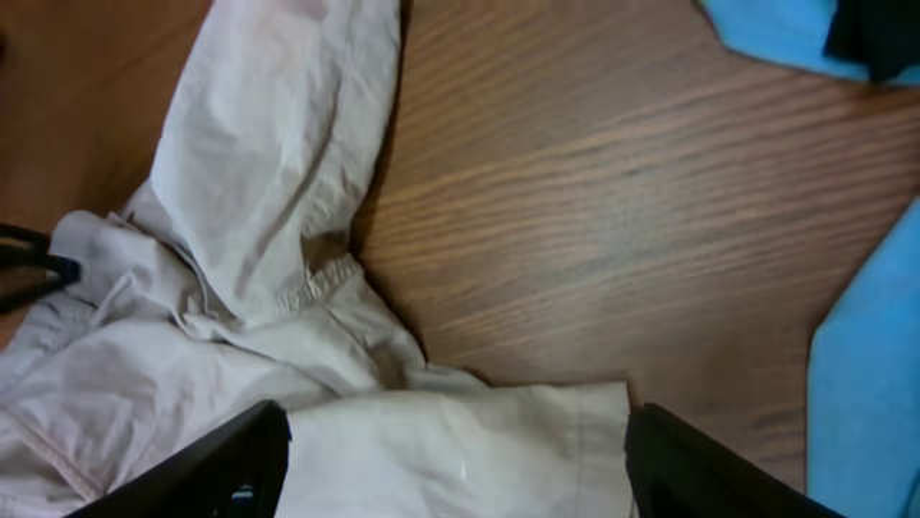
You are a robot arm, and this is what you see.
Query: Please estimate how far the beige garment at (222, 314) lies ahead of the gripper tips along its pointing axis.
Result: The remaining forward travel before the fingers are even with the beige garment is 19.5 centimeters.
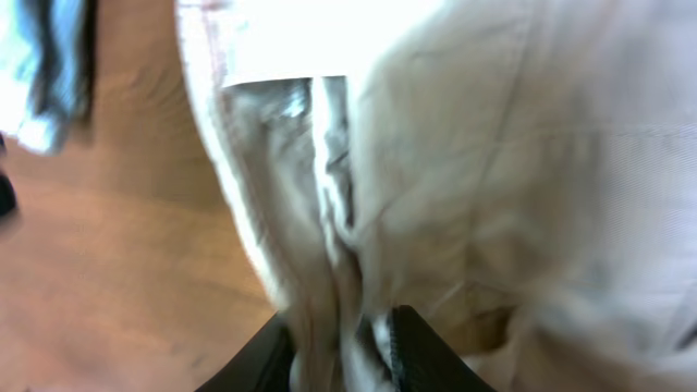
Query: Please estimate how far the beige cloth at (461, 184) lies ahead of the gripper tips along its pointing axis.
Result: The remaining forward travel before the fingers are even with the beige cloth is 10.7 centimeters.
